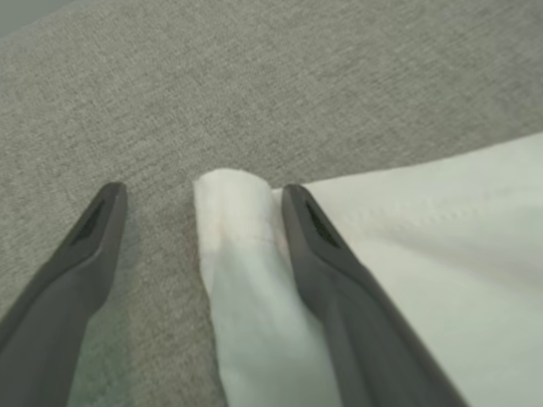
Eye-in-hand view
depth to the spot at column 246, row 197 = 10.4 cm.
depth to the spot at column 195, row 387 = 9.1 cm.
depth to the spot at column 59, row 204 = 10.5 cm.
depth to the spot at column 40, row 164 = 11.0 cm.
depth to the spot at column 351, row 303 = 7.8 cm.
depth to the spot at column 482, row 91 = 13.0 cm.
